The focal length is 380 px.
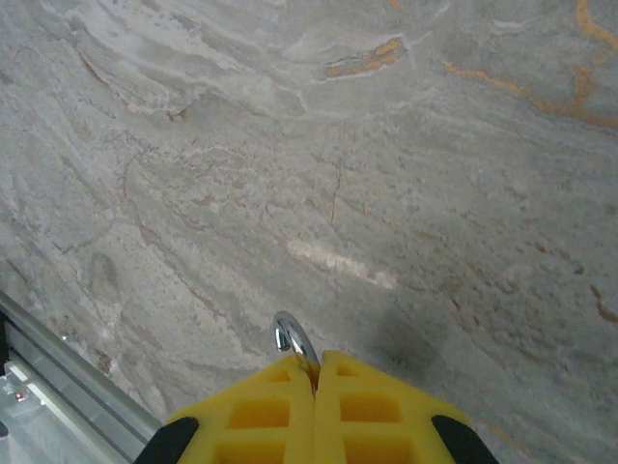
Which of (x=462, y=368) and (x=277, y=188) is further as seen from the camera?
(x=277, y=188)

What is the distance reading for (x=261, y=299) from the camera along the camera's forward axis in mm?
146

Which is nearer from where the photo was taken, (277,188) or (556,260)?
(556,260)

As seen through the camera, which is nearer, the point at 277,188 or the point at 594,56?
the point at 594,56

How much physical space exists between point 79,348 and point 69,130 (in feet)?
0.468

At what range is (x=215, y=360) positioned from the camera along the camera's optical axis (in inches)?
6.68

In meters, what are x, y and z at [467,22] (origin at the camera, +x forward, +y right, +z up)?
(0.089, 0.037, 0.050)

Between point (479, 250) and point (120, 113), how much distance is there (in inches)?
6.23

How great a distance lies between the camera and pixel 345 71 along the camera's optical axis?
0.108 m

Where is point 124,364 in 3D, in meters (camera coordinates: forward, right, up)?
(0.218, -0.109, -0.078)

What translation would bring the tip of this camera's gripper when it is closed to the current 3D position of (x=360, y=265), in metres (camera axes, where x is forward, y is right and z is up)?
(0.025, 0.015, 0.025)

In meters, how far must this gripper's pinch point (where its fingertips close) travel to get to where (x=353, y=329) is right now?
0.035

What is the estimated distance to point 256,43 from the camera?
0.400 feet

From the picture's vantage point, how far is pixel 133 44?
0.153 m

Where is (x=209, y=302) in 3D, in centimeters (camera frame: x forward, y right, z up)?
(16.3, -4.4, -3.0)

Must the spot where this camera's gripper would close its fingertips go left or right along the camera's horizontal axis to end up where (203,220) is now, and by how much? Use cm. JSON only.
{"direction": "left", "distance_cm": 4.5}

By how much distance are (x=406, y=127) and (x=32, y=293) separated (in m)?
0.291

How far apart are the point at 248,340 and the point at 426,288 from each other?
8.0cm

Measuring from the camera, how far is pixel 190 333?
17.5 centimetres

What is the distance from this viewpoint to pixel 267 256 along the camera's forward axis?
0.139 m

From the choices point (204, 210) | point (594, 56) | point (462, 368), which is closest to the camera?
point (594, 56)

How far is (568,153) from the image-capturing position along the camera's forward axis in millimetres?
84

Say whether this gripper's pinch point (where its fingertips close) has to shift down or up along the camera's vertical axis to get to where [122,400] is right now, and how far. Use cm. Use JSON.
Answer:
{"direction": "down", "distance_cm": 6.8}

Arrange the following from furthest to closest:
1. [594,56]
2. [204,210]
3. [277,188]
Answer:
[204,210], [277,188], [594,56]

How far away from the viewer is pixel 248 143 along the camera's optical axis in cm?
13.3

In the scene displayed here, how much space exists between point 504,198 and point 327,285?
6.1 centimetres

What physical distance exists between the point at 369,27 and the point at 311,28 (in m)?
0.019
